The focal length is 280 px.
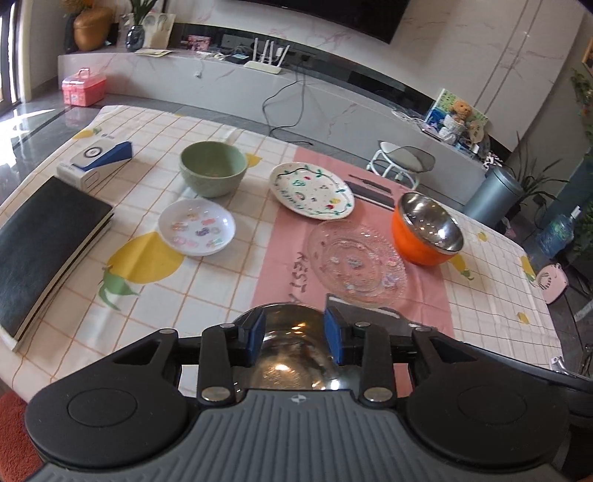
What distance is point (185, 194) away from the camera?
1.170 feet

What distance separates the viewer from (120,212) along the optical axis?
0.992ft

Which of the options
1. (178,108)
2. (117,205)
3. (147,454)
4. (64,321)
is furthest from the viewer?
(178,108)

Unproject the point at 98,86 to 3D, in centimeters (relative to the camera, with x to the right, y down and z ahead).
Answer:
(-118.7, -96.1, 111.9)

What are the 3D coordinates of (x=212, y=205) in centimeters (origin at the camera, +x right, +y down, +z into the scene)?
(-10.9, -5.5, 34.1)

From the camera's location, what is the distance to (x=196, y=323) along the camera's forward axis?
249 mm

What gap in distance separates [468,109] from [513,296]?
1.354 meters

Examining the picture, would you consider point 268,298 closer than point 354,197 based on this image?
Yes

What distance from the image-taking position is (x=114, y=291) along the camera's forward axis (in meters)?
0.238

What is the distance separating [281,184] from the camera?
1.385 ft

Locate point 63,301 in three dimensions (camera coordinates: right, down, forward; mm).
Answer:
(-243, 56, 206)

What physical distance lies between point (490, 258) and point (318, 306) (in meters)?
0.455

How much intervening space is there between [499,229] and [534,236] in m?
0.819

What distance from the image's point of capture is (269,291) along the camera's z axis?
300 millimetres

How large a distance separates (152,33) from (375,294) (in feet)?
6.144

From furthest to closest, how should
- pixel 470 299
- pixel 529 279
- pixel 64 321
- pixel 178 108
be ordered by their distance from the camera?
pixel 178 108
pixel 529 279
pixel 470 299
pixel 64 321

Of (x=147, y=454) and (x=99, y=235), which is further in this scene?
(x=99, y=235)

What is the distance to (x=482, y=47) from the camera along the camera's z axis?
1014 millimetres

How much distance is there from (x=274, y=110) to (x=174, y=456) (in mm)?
1520

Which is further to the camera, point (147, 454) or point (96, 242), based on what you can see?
point (96, 242)

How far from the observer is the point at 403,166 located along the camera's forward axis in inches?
47.43

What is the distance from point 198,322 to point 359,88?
1.612m

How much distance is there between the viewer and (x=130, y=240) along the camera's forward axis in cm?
28.3
